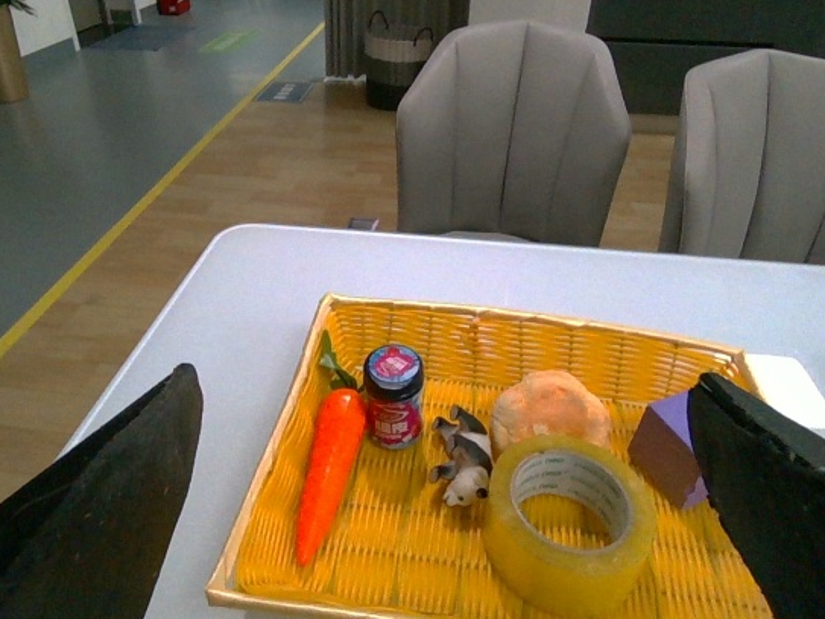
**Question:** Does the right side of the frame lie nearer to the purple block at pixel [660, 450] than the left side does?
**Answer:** yes

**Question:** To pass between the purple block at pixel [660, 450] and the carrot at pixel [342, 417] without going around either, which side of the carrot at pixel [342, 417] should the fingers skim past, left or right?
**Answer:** right

